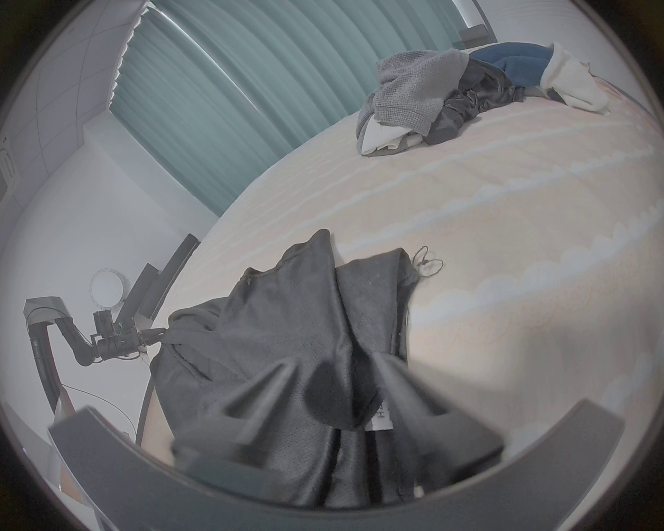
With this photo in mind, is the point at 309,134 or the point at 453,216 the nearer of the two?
the point at 453,216

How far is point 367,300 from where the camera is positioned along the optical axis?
0.123 meters

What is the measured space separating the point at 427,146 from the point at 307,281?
0.775 feet

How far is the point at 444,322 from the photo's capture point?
0.085 meters

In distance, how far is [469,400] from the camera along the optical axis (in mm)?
56

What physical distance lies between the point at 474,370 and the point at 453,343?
0.057ft

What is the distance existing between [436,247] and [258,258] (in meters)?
0.251

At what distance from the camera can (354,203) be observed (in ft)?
0.680

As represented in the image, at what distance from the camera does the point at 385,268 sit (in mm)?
123

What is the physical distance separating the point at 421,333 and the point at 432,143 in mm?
240

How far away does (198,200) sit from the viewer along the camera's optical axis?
80.17 inches

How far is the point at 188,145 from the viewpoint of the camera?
4.532 feet

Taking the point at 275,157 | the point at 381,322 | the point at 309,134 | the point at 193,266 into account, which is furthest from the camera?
the point at 275,157

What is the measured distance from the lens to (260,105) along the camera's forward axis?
1077 mm

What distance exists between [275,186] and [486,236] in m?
0.635

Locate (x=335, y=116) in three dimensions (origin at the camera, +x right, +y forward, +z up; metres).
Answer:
(0.033, 1.100, 1.113)

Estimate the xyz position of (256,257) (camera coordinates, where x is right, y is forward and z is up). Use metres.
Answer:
(-0.123, 0.283, 0.013)

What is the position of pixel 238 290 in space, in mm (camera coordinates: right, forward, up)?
(-126, 227, -34)

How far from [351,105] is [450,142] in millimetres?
1297

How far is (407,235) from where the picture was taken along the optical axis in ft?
0.444

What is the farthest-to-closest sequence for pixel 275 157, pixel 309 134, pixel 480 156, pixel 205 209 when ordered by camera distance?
pixel 205 209, pixel 275 157, pixel 309 134, pixel 480 156

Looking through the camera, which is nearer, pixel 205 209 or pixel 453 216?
pixel 453 216

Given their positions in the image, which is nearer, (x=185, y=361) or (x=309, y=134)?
(x=185, y=361)
